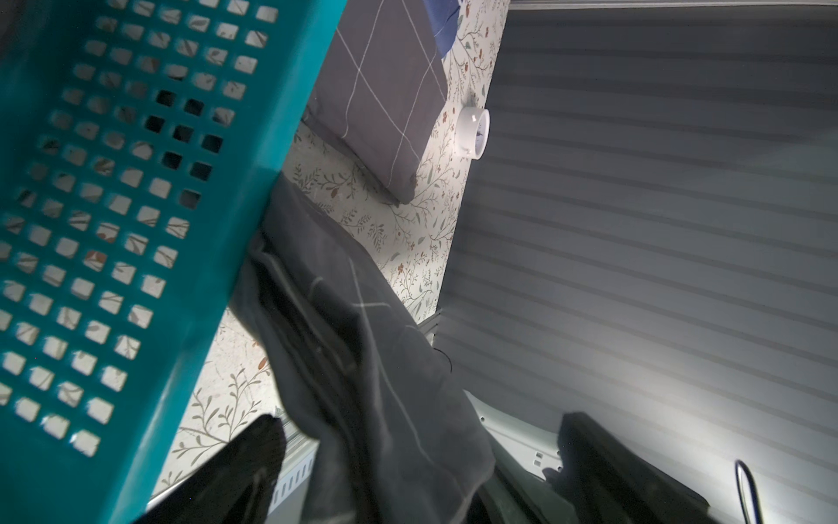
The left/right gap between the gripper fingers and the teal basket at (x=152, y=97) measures 10.4 cm left.
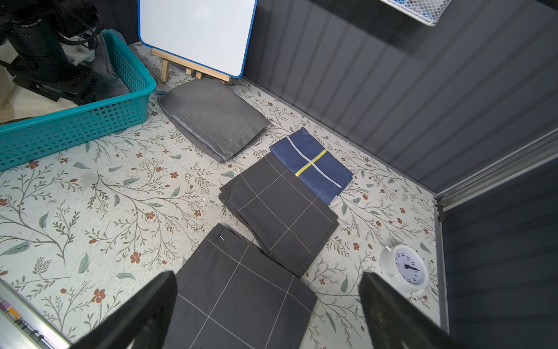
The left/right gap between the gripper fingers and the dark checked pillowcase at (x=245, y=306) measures 4.4 cm left.
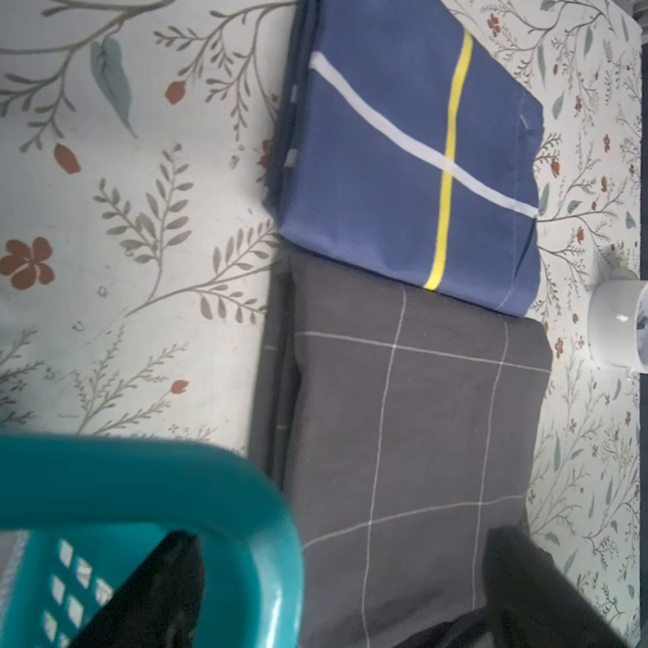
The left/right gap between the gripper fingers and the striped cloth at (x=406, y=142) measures 3.7 cm right.
